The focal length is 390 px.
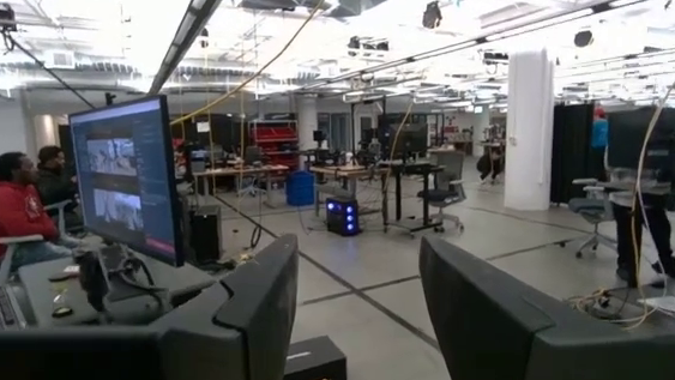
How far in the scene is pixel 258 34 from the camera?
202.50 inches

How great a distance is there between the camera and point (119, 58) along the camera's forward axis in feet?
16.32

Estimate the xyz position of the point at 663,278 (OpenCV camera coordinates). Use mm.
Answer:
(2629, 716, 3235)

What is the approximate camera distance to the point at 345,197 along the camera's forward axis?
561.2cm

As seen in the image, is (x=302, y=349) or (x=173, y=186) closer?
(x=173, y=186)

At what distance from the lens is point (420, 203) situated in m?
6.33

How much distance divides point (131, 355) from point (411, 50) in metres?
6.18

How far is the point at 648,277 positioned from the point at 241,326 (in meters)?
4.20

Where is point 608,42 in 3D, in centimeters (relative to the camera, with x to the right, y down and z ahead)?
(380.3, -207.4, 554.2)

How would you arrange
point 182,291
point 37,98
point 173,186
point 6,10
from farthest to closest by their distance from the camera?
1. point 37,98
2. point 6,10
3. point 182,291
4. point 173,186

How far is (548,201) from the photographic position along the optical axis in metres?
6.06

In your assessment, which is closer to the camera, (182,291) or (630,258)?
(182,291)

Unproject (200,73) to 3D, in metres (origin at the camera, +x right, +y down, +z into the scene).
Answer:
(-2.005, -1.702, 5.591)

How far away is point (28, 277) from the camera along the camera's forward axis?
120.9 cm

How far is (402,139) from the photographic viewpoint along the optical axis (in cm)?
519.7

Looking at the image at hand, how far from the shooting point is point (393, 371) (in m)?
2.41

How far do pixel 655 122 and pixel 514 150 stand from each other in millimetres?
3402

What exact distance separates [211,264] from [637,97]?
619.6 cm

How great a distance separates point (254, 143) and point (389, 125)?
223.8cm

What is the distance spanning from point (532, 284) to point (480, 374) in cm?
400.5

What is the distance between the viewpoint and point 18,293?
1200 millimetres

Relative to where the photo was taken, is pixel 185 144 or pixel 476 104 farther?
pixel 476 104

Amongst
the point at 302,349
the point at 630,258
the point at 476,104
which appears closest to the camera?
the point at 302,349
